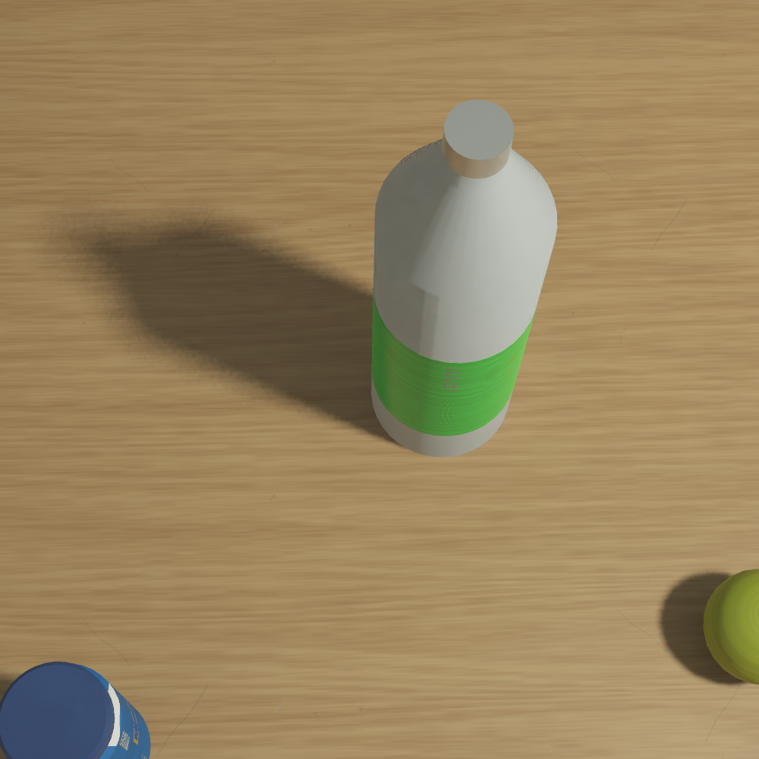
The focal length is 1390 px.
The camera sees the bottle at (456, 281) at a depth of 645 millimetres.
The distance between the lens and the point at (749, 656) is 773 millimetres.
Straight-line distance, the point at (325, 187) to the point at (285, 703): 344 millimetres.
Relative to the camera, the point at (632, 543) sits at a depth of 848 millimetres.
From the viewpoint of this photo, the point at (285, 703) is 810 millimetres away.
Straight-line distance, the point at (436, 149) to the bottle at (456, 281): 62 millimetres.
